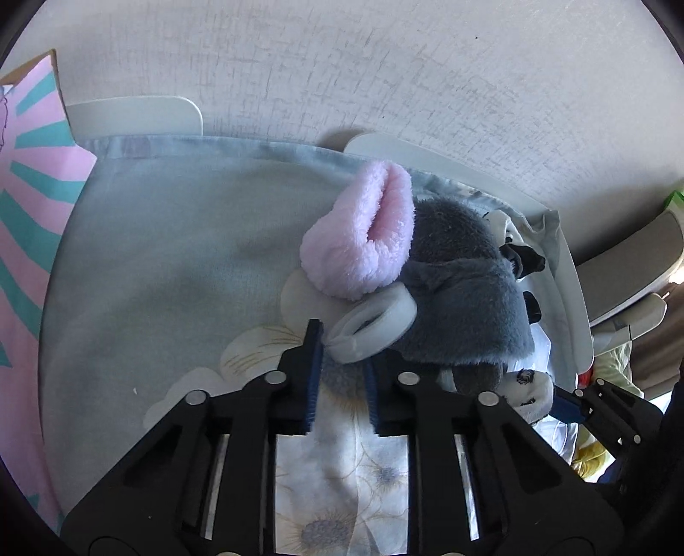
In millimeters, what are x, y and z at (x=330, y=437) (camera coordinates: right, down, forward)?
(-6, 92, 125)

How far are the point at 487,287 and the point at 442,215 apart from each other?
0.174ft

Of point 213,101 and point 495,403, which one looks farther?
point 213,101

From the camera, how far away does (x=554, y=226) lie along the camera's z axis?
262mm

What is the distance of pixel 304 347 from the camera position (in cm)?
9.7

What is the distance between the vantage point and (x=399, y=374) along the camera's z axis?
81 mm

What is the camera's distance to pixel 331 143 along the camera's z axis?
182mm

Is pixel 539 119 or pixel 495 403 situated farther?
pixel 539 119

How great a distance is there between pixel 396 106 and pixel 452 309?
0.14 metres

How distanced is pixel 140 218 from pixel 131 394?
0.11 metres

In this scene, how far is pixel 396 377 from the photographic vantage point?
3.19 inches

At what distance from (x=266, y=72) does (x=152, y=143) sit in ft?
0.33

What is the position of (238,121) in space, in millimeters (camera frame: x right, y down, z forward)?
(-73, -106, 156)

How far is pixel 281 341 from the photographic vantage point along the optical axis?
140 mm

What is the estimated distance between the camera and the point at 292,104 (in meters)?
0.15

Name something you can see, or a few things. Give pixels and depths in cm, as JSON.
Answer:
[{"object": "pink fluffy scrunchie", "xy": [357, 233], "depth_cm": 12.8}]

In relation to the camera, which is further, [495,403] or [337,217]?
[337,217]

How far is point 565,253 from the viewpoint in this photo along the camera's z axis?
0.808 ft
